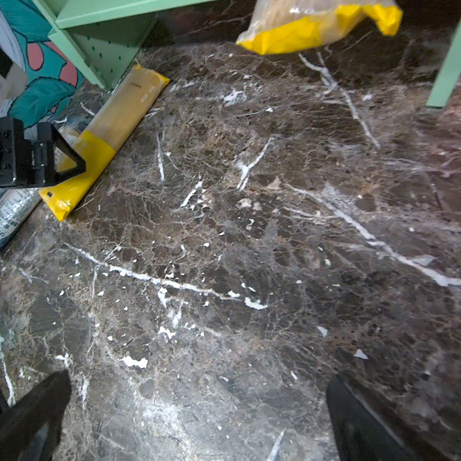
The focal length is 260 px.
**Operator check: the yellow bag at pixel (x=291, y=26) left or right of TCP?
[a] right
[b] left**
a

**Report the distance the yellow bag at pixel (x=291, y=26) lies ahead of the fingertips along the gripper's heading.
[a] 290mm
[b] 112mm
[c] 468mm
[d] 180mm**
b

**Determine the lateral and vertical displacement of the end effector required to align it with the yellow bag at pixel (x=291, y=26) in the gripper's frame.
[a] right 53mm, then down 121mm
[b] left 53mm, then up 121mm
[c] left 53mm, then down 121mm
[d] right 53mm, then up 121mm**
d

